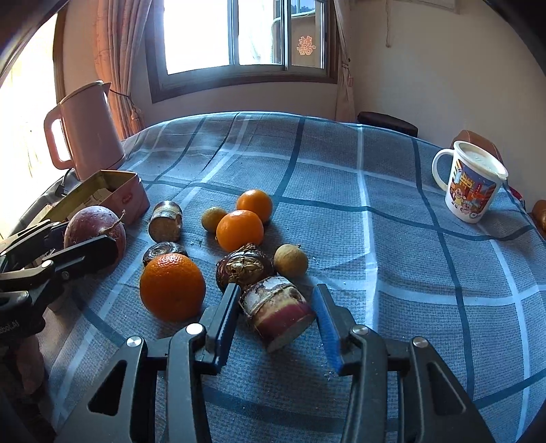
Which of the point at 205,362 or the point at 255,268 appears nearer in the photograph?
the point at 205,362

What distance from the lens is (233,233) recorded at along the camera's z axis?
165 mm

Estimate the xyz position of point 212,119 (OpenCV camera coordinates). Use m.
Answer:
(-0.127, -0.234, 0.366)

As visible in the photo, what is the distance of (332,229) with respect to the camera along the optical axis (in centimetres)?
20.3

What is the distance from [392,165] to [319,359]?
0.30m

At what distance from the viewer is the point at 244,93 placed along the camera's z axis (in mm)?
1214

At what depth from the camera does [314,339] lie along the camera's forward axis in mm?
124

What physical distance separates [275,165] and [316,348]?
254mm

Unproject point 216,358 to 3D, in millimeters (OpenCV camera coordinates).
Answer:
(-22, 46, 67)

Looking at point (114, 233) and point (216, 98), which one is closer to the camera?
point (114, 233)

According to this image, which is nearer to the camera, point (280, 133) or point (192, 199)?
point (192, 199)

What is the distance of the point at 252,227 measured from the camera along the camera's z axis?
166mm

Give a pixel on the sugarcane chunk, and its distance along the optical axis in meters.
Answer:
[278, 312], 0.094 meters

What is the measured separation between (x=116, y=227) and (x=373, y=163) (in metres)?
0.34

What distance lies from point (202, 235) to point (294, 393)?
15.9 cm

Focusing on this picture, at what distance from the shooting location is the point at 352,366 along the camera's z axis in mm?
62

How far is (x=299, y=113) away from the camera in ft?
5.49

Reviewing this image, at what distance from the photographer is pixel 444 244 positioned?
18.3 cm
